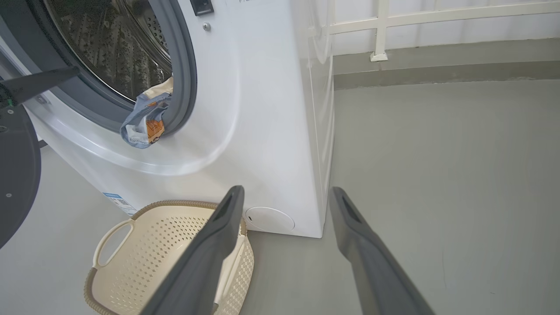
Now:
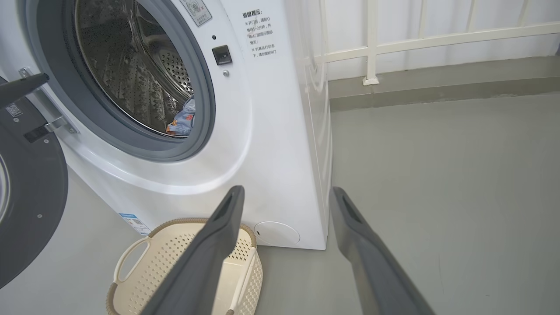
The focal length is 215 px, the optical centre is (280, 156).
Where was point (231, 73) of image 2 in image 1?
[213, 26]
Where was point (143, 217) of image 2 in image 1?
[128, 197]
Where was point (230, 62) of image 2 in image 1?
[211, 11]
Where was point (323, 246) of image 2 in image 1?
[319, 234]
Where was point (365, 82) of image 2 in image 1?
[372, 58]
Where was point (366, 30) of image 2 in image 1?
out of view
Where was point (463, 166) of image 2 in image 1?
[475, 153]
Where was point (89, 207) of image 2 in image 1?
[78, 184]
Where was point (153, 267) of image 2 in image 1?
[138, 250]
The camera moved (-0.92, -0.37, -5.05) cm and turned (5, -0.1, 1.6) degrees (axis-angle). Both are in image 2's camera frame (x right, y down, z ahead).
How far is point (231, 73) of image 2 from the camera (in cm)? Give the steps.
In image 1: (213, 26)
Lens distortion: small
Corrected for the turn = (213, 26) rotated by (-5, 0.1, -1.6) degrees = (213, 52)
Disparity in y = 52 - 73 = -21 px
Pixels from centre = 52 - 156 = -104 px
Depth = (focal length * move down - pixels from centre * move ahead) / disparity = (215 * (-0.37) - (-104) * (-5.05)) / (-21) = (-79.55 - 525.2) / (-21) = -604.75 / (-21) = 28.8 cm
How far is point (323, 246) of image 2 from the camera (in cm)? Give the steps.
In image 1: (319, 234)
Lens distortion: small
Corrected for the turn = (319, 234) rotated by (-5, 0.1, -1.6) degrees = (323, 255)
Disparity in y = 255 - 246 = 9 px, too small to triangulate
Depth by eye ~ 48.3 cm
